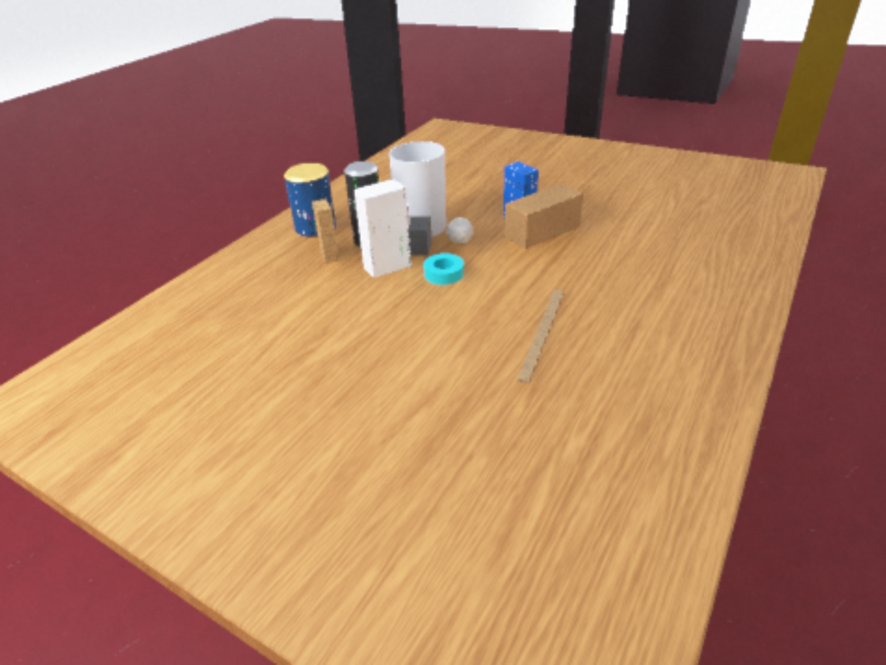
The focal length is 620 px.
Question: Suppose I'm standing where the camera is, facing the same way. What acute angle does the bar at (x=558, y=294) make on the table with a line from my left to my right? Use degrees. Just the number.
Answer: 70

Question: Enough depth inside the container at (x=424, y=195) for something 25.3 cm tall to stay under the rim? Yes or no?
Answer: No.

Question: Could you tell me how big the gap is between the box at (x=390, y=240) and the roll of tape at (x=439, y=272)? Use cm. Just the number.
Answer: 2.8

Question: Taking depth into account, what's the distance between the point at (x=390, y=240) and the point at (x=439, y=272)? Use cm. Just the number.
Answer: 8.9

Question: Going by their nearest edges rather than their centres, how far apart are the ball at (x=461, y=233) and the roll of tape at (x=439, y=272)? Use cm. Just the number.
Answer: 5.1

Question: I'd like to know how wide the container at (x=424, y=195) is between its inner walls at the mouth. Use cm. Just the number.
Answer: 8.7

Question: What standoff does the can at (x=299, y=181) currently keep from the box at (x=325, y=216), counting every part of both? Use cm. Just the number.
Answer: 5.6

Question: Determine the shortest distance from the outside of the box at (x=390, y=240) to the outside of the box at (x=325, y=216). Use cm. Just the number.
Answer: 5.0

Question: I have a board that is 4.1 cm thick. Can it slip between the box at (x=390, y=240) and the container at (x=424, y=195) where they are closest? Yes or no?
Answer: Yes.

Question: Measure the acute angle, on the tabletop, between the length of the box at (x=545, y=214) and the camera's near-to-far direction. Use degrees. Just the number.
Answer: 56

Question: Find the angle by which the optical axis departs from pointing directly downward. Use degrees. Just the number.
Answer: 53

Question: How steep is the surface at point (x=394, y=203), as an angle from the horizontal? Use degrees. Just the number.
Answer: 90

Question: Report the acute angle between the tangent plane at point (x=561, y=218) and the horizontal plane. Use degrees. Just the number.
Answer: 90

